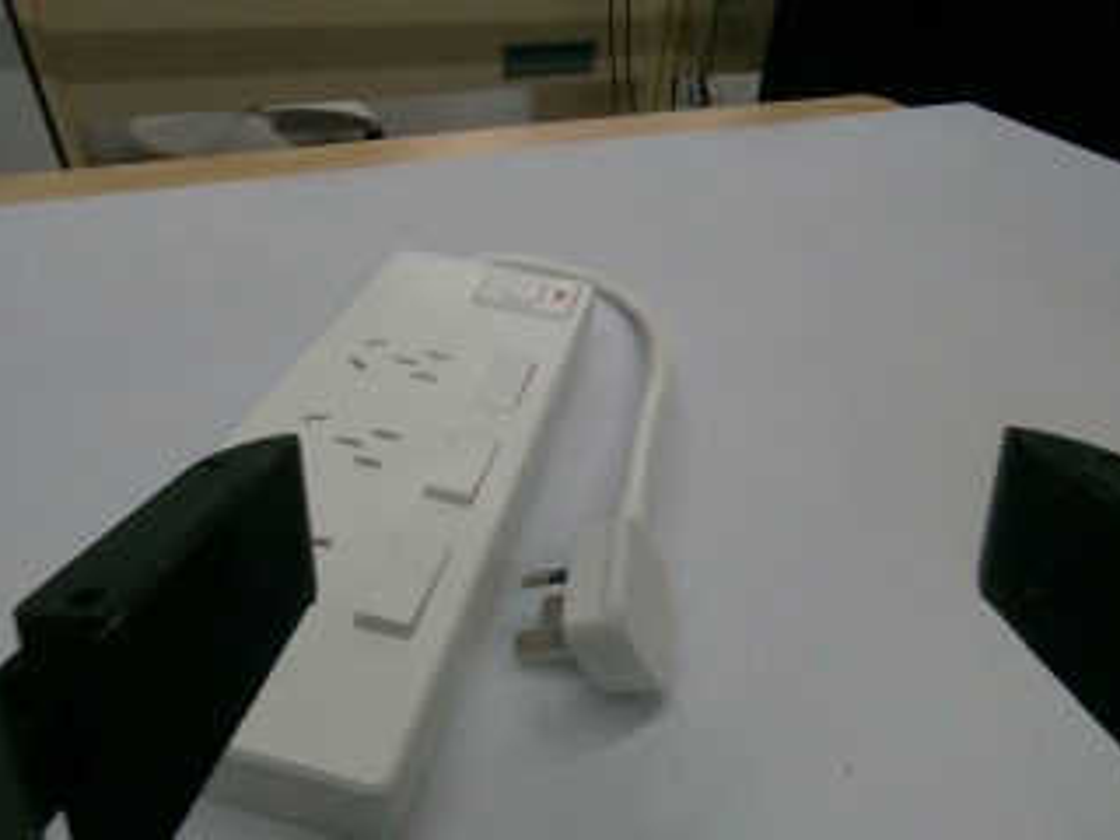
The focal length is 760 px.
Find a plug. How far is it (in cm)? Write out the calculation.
Pixel: (607, 621)
Edges: (595, 523), (595, 680)
Size in pixels = 680 - 523 = 157 px
Real size ≈ 3.8 cm
Depth = focal length × real size / size in pixels = 760 × 3.8 / 157 = 18.4 cm
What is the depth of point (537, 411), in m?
0.245
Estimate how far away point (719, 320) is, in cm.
34.5
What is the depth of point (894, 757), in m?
0.189
